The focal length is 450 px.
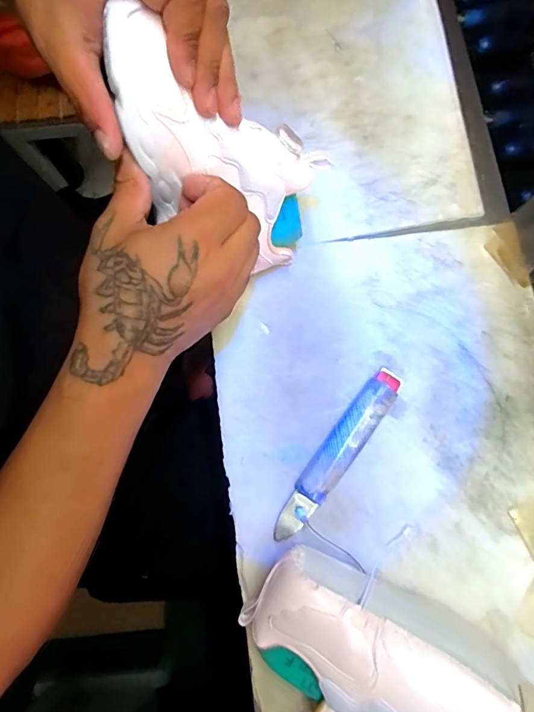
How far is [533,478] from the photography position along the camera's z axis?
14.69 inches

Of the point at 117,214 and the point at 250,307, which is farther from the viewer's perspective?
the point at 250,307

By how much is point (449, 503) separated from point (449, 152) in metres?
0.332

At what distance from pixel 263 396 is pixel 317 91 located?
31.8 cm

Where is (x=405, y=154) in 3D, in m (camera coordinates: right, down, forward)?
(0.136, -0.198, 0.435)

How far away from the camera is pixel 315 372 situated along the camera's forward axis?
393mm

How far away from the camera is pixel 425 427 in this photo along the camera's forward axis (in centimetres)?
38.4

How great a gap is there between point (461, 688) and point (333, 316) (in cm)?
28.1

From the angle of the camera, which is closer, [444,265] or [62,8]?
[62,8]

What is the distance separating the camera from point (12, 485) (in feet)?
0.858

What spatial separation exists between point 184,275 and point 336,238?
21.1 cm

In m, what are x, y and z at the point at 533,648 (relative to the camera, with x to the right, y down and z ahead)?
(0.201, 0.220, 0.335)

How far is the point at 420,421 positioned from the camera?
1.262 feet

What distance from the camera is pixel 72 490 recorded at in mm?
264

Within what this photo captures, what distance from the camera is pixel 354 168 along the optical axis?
437mm

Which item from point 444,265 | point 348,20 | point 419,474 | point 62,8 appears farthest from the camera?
point 348,20

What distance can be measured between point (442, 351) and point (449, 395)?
40 millimetres

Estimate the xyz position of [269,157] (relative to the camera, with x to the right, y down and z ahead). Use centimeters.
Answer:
(0.2, -14.1, 31.4)

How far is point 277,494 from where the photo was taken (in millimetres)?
372

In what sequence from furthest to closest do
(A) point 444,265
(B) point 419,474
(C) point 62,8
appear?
(A) point 444,265
(B) point 419,474
(C) point 62,8

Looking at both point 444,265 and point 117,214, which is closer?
point 117,214

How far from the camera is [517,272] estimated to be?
16.10 inches

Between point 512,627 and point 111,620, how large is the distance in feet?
2.853
